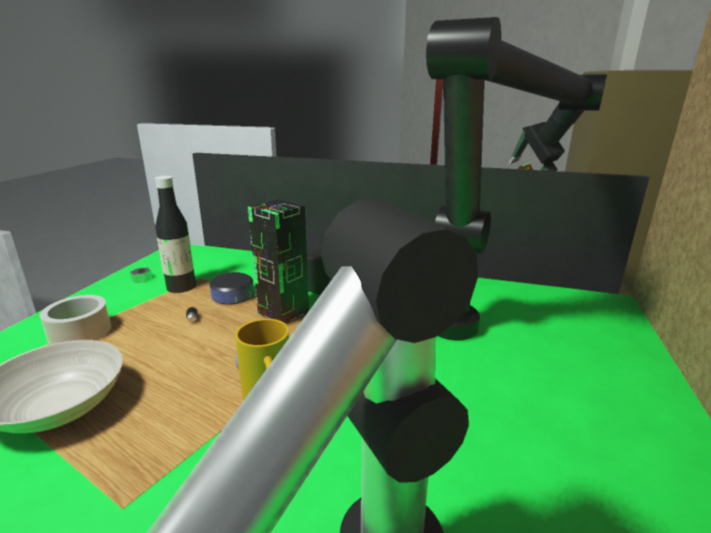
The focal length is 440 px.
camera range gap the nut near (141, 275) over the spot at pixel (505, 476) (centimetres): 44.2
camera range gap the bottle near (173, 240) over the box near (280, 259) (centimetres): 12.1
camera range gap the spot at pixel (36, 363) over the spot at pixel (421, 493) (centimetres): 27.3
